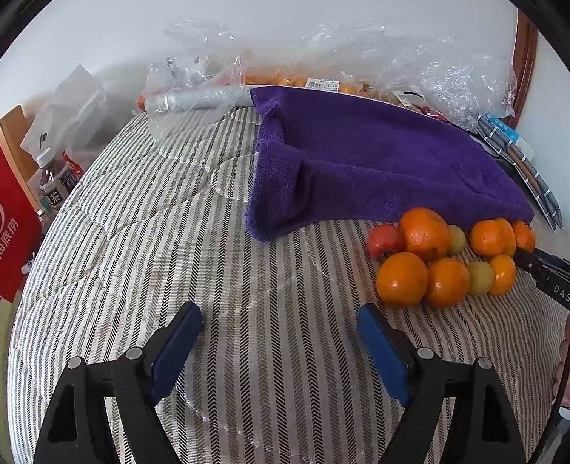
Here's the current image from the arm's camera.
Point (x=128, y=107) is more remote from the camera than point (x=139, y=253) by 25.8 cm.
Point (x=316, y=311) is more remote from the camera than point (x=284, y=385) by 2.8 cm.
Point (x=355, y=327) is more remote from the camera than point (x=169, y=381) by 5.0 cm.
